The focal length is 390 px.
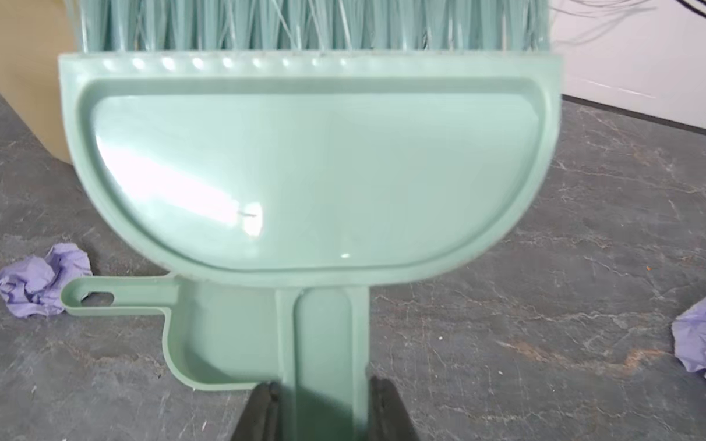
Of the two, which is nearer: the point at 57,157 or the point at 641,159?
the point at 57,157

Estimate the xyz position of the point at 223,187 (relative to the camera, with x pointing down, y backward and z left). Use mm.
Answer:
(-7, -87, 30)

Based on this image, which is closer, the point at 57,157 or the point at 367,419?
the point at 367,419

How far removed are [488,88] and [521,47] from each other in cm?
1.4

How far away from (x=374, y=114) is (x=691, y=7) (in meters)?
0.525

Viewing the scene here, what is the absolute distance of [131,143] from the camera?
8.4cm

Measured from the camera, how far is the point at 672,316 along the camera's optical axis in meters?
0.350

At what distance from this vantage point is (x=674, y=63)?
47.0 cm

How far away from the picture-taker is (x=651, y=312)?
35.0cm

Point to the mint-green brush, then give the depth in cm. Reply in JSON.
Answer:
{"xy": [306, 169], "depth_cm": 8.9}

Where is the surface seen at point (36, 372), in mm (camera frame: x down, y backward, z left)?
(111, -300, 250)

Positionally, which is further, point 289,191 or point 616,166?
point 616,166

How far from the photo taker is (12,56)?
28.3 cm

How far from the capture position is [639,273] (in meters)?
0.370

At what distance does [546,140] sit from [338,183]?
0.170ft

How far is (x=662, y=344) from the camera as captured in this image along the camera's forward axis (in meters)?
0.336

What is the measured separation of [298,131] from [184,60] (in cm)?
2.9

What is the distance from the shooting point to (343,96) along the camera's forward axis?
0.089 metres
